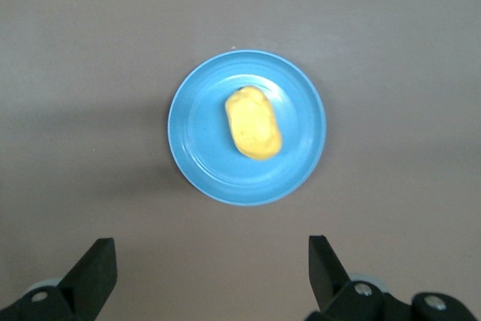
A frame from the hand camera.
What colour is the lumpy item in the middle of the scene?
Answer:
Pale yellow
What depth would a depth sensor at the camera report for the potato at column 253, row 122, in cm? Format: JSON
Answer:
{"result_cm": 38.0}
Aligning with the potato at column 253, row 122. Lateral correction? Vertical correction, in cm? Format: JSON Use signs: + is left and up.
Answer:
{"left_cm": -3.5, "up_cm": 3.5}
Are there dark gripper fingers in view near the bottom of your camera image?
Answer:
Yes, two dark gripper fingers are visible near the bottom corners.
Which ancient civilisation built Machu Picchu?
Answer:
Machu Picchu was built by the Inca.
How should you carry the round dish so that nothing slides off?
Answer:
Keep it level and move slowly
